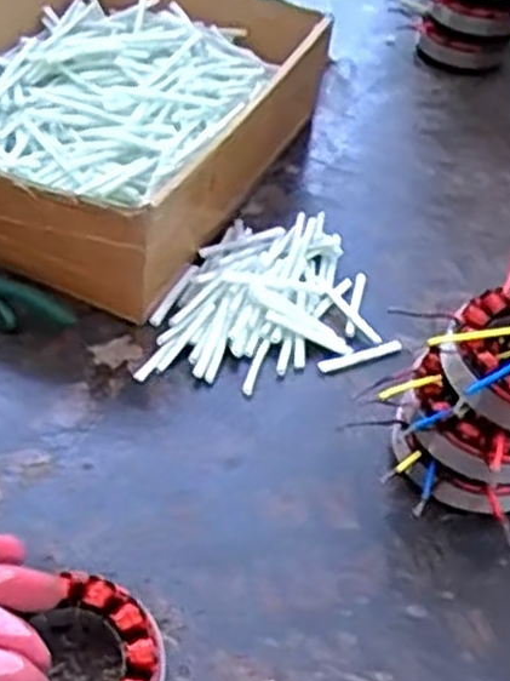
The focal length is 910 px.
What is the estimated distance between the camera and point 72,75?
70.3 centimetres

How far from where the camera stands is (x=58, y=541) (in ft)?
1.51

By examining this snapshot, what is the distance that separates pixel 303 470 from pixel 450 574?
96mm

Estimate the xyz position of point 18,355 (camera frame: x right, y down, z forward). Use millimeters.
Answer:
(-144, 9, 548)

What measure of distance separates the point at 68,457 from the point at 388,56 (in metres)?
0.54

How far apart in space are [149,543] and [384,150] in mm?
428

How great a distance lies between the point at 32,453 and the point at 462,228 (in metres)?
0.38

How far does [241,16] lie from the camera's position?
758 mm

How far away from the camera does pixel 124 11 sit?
2.477 feet

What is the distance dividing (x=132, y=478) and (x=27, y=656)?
5.46 inches

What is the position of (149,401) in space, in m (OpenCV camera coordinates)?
(-0.063, 0.037, 0.538)

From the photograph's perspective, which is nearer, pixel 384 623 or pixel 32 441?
pixel 384 623

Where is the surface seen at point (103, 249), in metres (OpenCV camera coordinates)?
(-0.093, -0.056, 0.557)

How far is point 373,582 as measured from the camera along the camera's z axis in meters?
0.46

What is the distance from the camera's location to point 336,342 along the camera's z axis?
58.3cm

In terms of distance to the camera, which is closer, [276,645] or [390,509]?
[276,645]

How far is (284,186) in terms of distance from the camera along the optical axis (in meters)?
0.71

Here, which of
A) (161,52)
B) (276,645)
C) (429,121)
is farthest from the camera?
(429,121)

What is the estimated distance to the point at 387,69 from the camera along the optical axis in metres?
0.85

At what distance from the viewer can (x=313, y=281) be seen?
23.77 inches

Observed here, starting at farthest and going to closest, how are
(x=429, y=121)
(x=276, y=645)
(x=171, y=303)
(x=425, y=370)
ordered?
(x=429, y=121)
(x=171, y=303)
(x=425, y=370)
(x=276, y=645)

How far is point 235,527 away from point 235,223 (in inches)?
9.80

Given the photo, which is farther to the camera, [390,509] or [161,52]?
[161,52]
